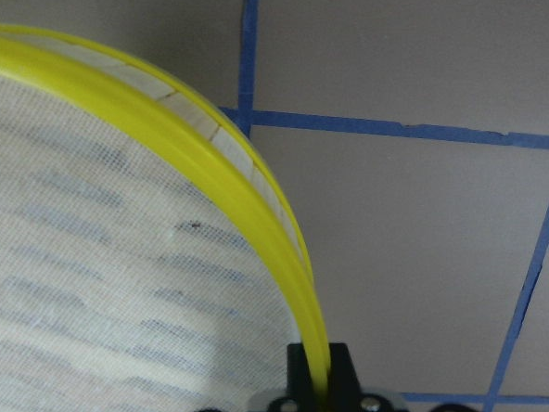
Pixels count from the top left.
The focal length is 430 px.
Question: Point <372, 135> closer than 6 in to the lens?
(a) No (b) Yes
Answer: (a) No

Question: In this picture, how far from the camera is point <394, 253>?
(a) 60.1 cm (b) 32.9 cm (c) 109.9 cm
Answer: (b) 32.9 cm

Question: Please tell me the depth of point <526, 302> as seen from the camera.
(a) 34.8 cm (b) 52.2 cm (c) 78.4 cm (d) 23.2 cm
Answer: (a) 34.8 cm

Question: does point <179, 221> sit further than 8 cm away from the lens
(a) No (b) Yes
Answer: (b) Yes

